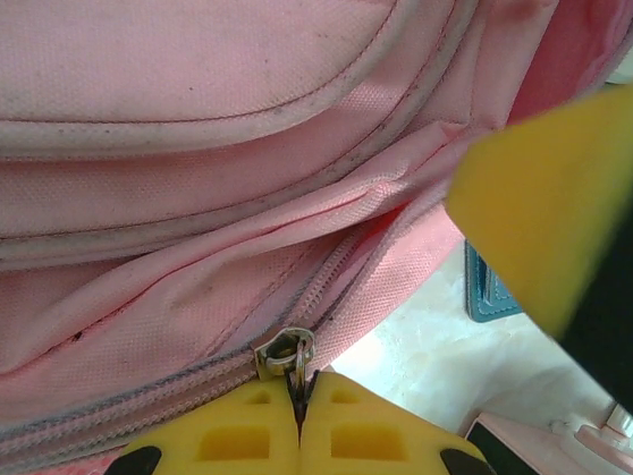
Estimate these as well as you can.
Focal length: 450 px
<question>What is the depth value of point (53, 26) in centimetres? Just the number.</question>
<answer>8.2</answer>
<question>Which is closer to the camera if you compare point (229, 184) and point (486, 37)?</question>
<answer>point (229, 184)</answer>
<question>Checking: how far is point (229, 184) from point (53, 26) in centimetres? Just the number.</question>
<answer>4.6</answer>
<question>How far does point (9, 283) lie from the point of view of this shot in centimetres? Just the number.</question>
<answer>9.2</answer>
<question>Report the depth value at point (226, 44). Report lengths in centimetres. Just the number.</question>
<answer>9.8</answer>
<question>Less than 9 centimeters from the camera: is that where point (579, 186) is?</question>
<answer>Yes</answer>
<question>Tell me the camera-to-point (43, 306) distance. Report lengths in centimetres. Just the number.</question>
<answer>9.4</answer>
